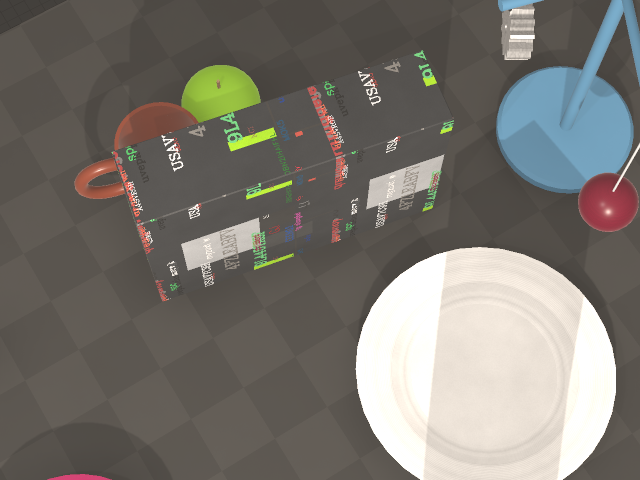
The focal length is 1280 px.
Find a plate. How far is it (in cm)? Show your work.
Position in the image: (485, 369)
Opposite edges: (356, 363), (614, 363)
Size in the image = 614 − 356 = 258 px
Actual size ≈ 19.2 cm
Depth = focal length × actual size ÷ size in the image = 1280 × 19.2 ÷ 258 = 95.3 cm
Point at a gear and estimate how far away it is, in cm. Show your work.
Position in the image: (518, 33)
Opposite edges: (518, 7), (518, 59)
Size in the image = 59 − 7 = 52 px
Actual size ≈ 3.3 cm
Depth = focal length × actual size ÷ size in the image = 1280 × 3.3 ÷ 52 = 81.2 cm
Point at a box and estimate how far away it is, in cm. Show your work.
Position in the image: (287, 174)
Opposite edges: (136, 226), (453, 121)
Size in the image = √((453 − 136)² + (226 − 121)²) = 334 px
Actual size ≈ 22.4 cm
Depth = focal length × actual size ÷ size in the image = 1280 × 22.4 ÷ 334 = 85.8 cm
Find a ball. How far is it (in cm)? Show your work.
Position in the image: (608, 202)
Opposite edges: (608, 173), (608, 231)
Size in the image = 231 − 173 = 58 px
Actual size ≈ 4.0 cm
Depth = focal length × actual size ÷ size in the image = 1280 × 4.0 ÷ 58 = 88.3 cm
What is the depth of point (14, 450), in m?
0.940
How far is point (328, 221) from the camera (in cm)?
95.4
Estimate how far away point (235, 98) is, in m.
0.984
